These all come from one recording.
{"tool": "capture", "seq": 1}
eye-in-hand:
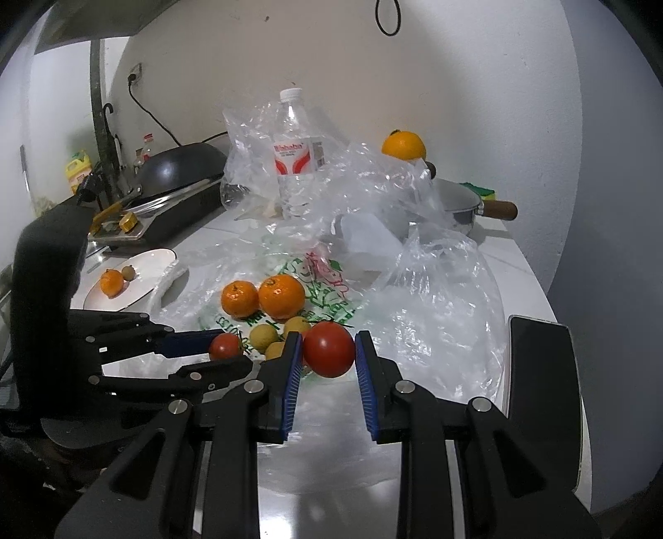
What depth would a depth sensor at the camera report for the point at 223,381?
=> about 13.9 cm
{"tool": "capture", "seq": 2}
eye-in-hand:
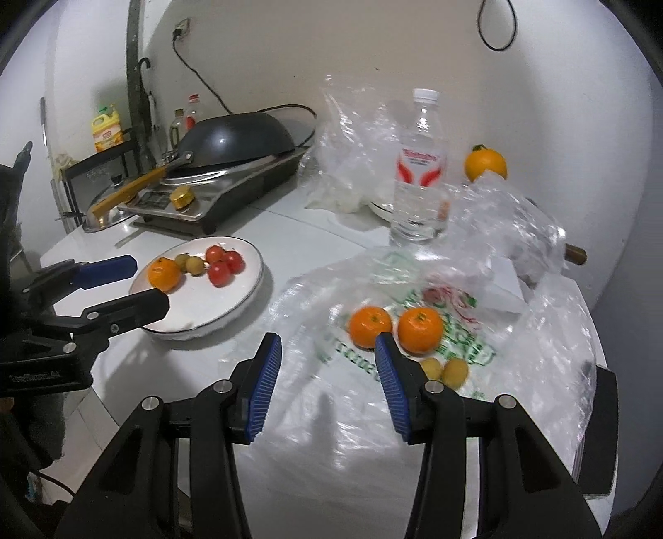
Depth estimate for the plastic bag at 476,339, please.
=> about 22.1 cm
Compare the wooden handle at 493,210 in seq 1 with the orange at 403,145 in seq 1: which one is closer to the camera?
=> the wooden handle
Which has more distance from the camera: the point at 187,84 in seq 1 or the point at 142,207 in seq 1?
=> the point at 187,84 in seq 1
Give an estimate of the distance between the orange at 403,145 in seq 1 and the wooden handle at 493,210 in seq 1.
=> about 23.3 cm
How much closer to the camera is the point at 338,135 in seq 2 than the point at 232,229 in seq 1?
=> 15.3 cm
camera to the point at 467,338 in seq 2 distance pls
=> about 22.2 cm
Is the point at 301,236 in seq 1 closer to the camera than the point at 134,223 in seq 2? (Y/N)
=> Y
